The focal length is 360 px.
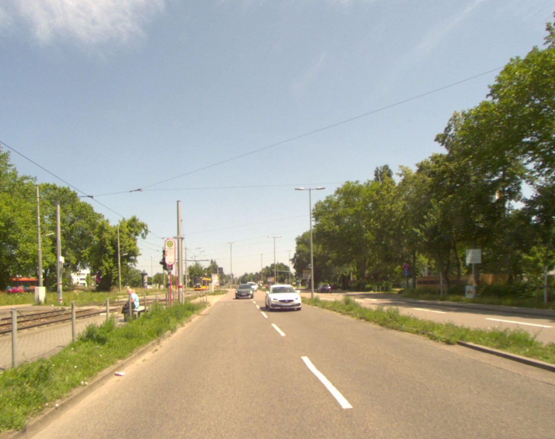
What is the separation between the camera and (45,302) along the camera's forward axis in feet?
77.1

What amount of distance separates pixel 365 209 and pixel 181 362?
55173 millimetres

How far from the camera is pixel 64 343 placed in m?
7.79

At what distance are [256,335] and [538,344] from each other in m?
6.80

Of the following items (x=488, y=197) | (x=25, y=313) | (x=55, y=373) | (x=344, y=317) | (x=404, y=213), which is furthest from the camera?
(x=404, y=213)

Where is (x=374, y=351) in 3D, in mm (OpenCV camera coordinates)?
(2155, 2967, 7793)

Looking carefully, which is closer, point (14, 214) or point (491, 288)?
point (491, 288)

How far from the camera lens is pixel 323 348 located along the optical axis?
8.21 metres

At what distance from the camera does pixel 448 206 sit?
33.1 meters

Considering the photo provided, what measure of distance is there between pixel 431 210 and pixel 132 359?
108 ft

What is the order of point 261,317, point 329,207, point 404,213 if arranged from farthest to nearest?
point 329,207 > point 404,213 > point 261,317

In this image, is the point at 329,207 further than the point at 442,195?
Yes

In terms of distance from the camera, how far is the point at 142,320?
11134mm

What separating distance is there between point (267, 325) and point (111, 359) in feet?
23.7

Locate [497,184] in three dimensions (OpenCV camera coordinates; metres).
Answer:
(16.48, -2.35, 29.62)

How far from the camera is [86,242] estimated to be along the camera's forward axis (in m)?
66.4

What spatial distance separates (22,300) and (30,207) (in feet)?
95.5

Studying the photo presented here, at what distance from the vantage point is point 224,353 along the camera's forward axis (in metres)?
8.08

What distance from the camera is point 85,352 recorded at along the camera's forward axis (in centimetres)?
655

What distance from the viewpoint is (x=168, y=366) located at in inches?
268

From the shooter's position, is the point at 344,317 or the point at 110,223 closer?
the point at 344,317

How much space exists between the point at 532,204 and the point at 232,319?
56.8 feet

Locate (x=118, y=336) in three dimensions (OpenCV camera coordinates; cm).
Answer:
(-415, 298, 851)
